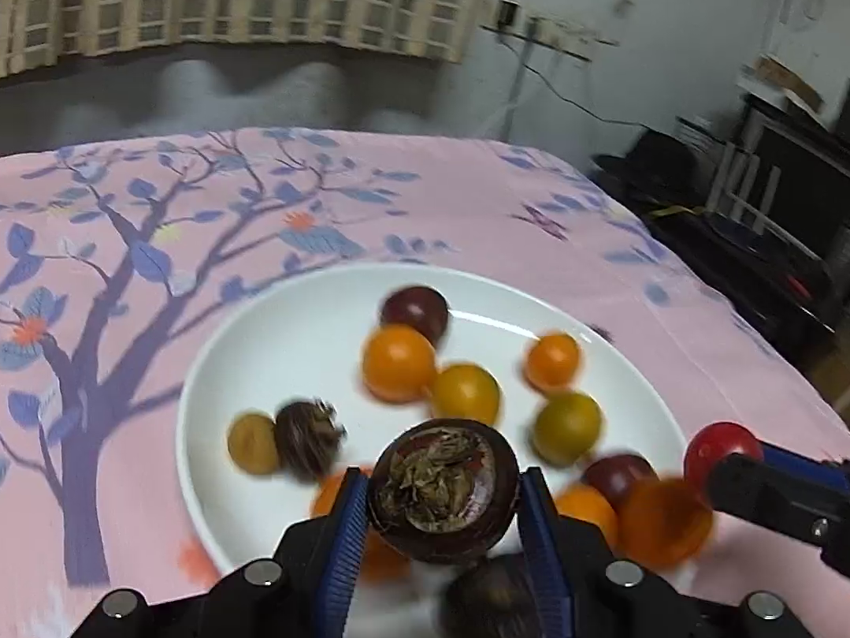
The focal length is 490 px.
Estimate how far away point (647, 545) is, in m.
0.175
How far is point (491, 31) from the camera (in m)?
0.934
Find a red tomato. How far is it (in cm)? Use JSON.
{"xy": [717, 447], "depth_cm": 13.5}
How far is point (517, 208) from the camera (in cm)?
52.1
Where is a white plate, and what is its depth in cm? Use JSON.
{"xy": [258, 348], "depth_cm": 24.1}
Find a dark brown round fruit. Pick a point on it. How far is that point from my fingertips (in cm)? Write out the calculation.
Where the fingertips would meet: pixel (440, 489), depth ≈ 13.1 cm
Dark brown round fruit: pixel (445, 495), depth ≈ 10.6 cm
Forward = object depth − fingertip depth = 10.6 − 13.1 = -2.5 cm
Right of the fingertips ≈ 0.1 cm
Down from the fingertips ≈ -0.5 cm
Distance = √(forward² + right² + down²) = √((-2.5)² + 0.1² + (-0.5)²) = 2.6 cm
